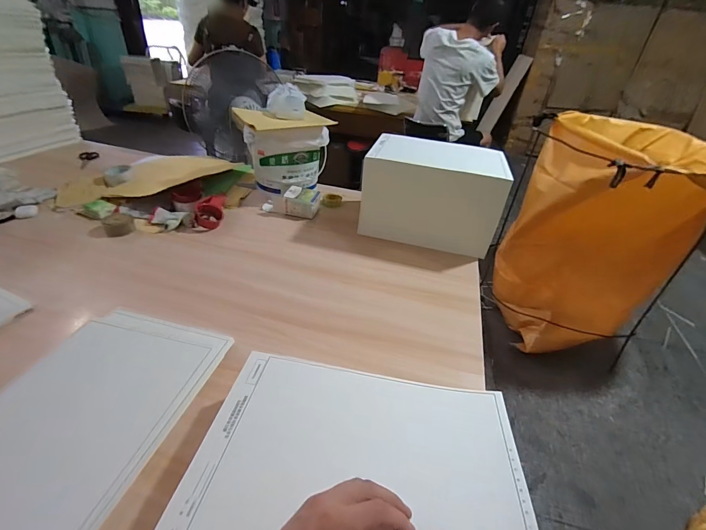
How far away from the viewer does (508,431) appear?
0.423 metres

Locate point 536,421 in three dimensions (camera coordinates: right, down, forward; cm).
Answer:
(75.5, 64.3, 139.3)

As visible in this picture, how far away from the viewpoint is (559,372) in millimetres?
1570

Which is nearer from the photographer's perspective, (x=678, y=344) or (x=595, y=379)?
(x=595, y=379)

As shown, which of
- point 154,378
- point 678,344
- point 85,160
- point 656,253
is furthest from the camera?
point 678,344

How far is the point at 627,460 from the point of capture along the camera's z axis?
131.8 cm

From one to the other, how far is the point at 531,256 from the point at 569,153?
48.8 centimetres

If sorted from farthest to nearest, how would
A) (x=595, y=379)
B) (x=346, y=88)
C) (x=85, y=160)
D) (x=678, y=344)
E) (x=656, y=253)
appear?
(x=346, y=88), (x=678, y=344), (x=595, y=379), (x=656, y=253), (x=85, y=160)

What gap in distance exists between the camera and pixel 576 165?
1.402m

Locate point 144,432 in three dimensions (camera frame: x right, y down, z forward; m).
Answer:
(-0.296, 0.238, 0.481)

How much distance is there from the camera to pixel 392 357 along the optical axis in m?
0.706

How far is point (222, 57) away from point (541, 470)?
264.9 centimetres

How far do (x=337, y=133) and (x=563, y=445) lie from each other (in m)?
2.239

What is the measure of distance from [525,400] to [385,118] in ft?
6.272

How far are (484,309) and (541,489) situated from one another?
0.870 m

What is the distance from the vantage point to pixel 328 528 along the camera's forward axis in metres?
0.294

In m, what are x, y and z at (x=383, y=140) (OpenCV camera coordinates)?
(0.090, -0.368, 1.003)

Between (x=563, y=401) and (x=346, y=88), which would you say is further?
(x=346, y=88)

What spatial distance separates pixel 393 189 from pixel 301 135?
0.372 metres

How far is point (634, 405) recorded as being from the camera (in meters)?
1.523

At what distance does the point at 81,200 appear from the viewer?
3.250ft

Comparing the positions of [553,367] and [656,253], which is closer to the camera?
[656,253]

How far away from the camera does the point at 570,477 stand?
1241 mm
